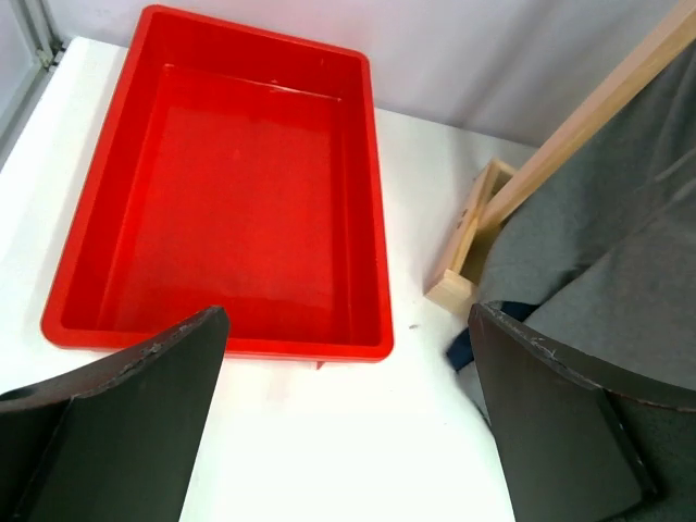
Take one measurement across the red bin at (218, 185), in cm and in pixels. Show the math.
True size ≈ 29.4 cm
Opposite edges: (87, 175), (382, 196)
Size in the image = √((382 - 87)² + (196 - 175)²) = 296 px
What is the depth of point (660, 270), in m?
0.36
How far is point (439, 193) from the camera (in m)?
0.62
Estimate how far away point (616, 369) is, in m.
0.09
